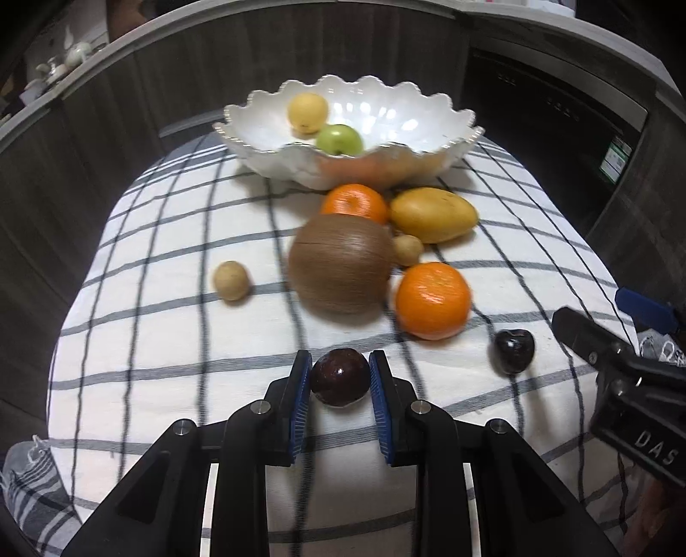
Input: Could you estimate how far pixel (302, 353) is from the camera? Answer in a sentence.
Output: I'd estimate 11.9 cm.
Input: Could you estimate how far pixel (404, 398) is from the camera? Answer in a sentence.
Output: I'd estimate 8.2 cm.
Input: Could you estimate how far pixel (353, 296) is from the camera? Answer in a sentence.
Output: I'd estimate 13.7 cm.
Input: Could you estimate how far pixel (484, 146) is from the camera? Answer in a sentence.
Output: I'd estimate 31.8 cm.
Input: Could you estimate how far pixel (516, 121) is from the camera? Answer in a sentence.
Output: I'd estimate 44.1 cm.
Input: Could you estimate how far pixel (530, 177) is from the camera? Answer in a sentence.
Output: I'd estimate 27.9 cm.
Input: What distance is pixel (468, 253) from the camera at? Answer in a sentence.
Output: That's 19.4 cm.
